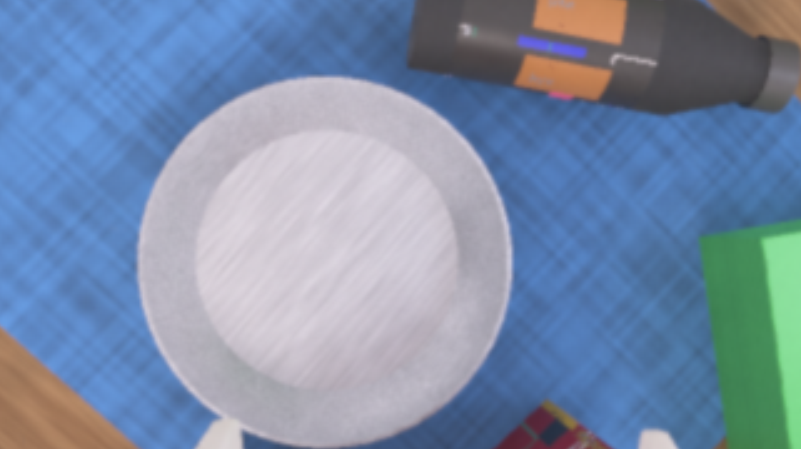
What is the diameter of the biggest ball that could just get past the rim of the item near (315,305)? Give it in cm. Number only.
13.9
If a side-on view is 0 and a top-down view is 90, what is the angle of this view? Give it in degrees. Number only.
85
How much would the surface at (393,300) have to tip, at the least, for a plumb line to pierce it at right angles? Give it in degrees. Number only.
0
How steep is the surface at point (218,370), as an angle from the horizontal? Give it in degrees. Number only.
57
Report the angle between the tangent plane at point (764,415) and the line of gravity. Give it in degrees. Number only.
0
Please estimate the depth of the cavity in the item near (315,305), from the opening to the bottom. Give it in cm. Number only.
2.7
